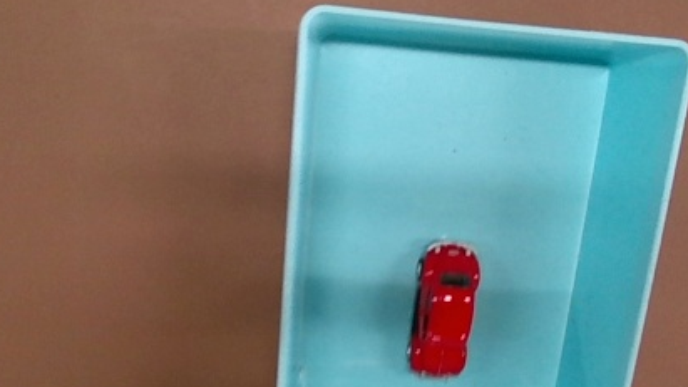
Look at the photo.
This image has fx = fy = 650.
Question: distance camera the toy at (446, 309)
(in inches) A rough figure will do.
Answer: Approx. 18 in

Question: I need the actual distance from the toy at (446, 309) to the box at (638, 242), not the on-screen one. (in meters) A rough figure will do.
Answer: Approx. 0.14 m

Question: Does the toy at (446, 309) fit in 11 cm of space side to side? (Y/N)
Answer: Y

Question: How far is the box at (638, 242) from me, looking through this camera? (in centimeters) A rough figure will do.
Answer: Approx. 44 cm

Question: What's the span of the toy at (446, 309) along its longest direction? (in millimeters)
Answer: Approx. 99 mm

